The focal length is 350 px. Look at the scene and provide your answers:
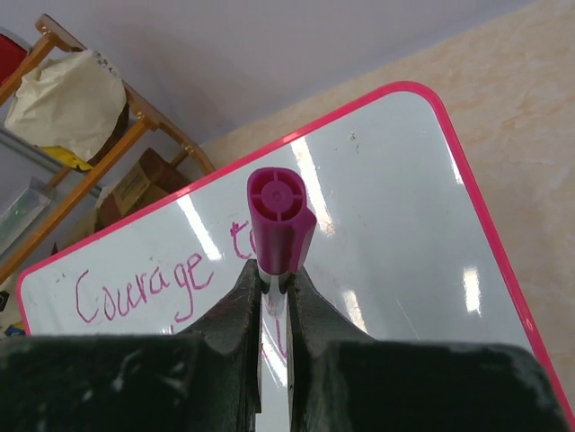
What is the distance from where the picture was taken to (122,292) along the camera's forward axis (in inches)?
11.62

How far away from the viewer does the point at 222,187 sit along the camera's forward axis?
0.253m

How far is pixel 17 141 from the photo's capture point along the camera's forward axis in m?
0.774

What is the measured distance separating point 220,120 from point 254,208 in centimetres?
63.5

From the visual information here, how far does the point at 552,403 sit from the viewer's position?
0.103 ft

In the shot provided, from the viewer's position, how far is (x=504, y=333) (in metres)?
0.183

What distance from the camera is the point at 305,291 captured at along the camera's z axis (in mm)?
109

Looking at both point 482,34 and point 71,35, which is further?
point 71,35

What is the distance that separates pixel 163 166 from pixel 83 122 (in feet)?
0.474

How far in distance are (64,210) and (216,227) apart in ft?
1.186

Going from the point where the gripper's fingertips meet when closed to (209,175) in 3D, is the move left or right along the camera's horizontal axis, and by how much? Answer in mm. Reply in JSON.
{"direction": "left", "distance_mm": 53}

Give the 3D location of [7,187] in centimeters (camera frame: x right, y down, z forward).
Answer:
(-60.9, -6.8, 75.7)

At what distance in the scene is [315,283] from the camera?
0.225 m

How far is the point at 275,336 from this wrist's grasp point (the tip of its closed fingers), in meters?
0.108

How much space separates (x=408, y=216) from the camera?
0.202m

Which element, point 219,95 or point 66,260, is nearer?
point 66,260

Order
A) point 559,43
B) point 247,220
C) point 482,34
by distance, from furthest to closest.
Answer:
1. point 482,34
2. point 559,43
3. point 247,220

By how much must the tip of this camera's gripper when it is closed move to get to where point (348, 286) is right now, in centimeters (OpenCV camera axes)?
(4.1, 2.1, 6.8)

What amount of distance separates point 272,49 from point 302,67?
0.053 m

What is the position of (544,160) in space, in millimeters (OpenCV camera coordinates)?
(233, -53, 315)

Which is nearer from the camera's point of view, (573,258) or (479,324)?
(479,324)

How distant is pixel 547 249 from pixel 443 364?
31.5 centimetres

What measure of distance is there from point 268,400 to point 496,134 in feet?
1.081

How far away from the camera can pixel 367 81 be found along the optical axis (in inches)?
20.17

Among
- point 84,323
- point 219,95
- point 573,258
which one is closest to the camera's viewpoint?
point 573,258

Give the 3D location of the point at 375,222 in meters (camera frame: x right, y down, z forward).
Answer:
(0.052, 0.002, 0.210)

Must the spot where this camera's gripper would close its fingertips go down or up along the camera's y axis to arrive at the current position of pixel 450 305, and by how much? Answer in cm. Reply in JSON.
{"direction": "down", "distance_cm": 2.7}
